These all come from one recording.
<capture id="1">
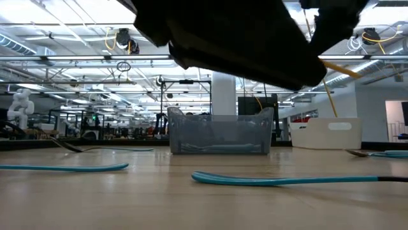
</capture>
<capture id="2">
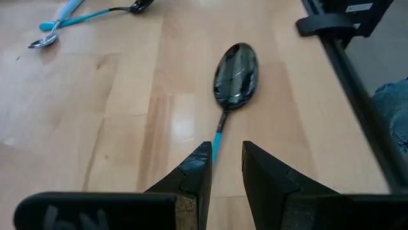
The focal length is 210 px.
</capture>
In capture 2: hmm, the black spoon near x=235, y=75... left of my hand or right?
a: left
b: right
b
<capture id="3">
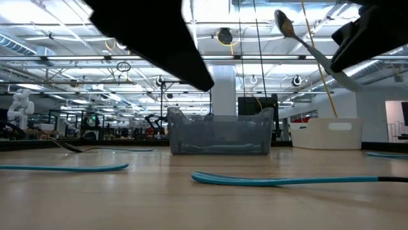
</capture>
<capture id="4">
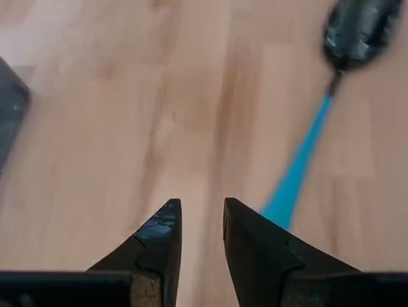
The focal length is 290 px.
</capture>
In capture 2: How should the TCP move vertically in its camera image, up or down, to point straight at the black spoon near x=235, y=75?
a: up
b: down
a
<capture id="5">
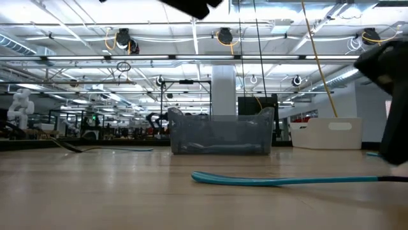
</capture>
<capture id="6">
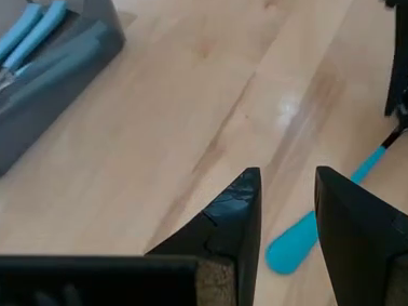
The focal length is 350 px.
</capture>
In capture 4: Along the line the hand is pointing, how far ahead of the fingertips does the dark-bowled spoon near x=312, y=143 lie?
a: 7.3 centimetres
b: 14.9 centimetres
a
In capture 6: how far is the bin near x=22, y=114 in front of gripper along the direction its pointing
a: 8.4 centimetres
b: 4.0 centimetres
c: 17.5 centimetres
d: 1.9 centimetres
c
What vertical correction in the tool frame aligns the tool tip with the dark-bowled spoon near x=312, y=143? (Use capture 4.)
Up: 0.8 centimetres.
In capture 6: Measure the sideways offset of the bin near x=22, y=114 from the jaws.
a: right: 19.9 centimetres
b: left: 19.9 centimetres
b
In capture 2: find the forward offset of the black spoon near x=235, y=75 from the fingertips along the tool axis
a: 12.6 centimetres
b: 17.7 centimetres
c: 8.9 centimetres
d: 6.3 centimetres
c
